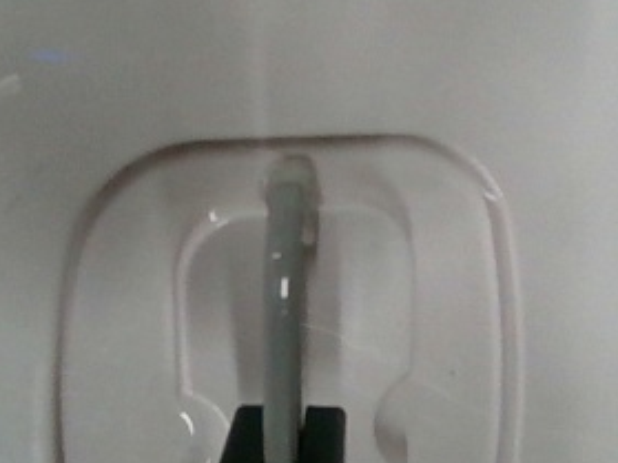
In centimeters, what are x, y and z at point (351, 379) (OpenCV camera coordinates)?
(0.9, 3.1, 18.3)

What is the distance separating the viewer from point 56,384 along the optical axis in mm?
176

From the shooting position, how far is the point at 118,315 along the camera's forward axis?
17.6cm

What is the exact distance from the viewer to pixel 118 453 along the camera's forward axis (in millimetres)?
180

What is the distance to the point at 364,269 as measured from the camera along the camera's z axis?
17.9 cm

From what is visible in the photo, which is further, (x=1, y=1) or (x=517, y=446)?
(x=517, y=446)

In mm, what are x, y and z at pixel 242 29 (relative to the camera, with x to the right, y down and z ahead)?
(-13, -39, 162)

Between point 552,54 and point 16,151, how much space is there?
10.8cm

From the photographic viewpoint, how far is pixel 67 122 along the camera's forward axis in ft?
0.537

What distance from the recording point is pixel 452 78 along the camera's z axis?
0.566 ft

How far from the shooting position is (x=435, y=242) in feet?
0.597

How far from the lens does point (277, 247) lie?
165mm

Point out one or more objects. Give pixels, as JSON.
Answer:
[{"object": "thin clear handle", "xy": [284, 289]}]

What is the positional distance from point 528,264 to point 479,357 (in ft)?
0.075

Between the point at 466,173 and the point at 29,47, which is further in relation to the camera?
the point at 466,173

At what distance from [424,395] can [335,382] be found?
0.067ft

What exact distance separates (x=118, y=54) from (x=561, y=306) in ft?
0.351
